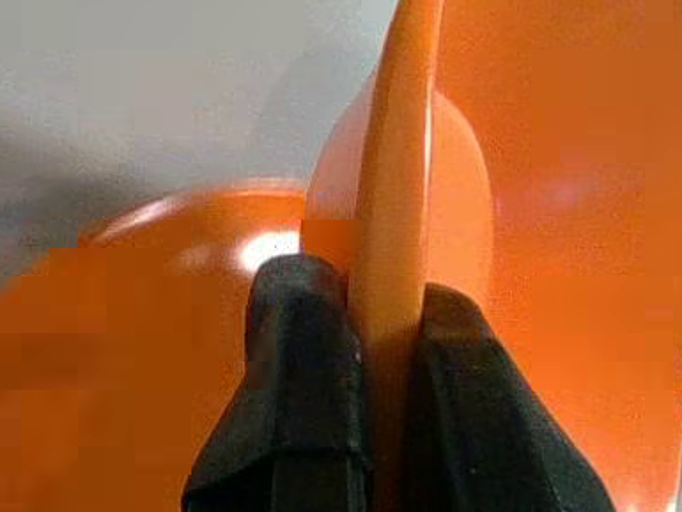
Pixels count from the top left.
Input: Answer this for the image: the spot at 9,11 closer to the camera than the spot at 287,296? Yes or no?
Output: No
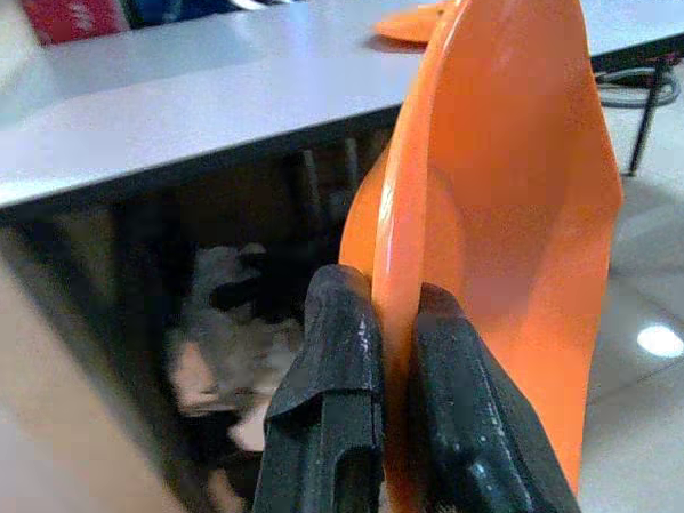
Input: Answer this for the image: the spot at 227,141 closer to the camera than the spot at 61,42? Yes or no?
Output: Yes
